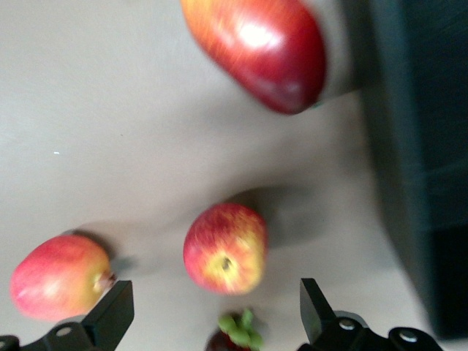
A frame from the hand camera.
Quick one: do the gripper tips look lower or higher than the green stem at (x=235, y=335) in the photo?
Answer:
Higher.
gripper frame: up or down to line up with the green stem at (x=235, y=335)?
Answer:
Down.
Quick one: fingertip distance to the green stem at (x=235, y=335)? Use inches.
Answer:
6.5 in.
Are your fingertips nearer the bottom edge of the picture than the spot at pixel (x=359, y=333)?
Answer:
No.
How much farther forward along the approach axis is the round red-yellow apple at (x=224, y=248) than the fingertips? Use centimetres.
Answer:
4.8 cm.
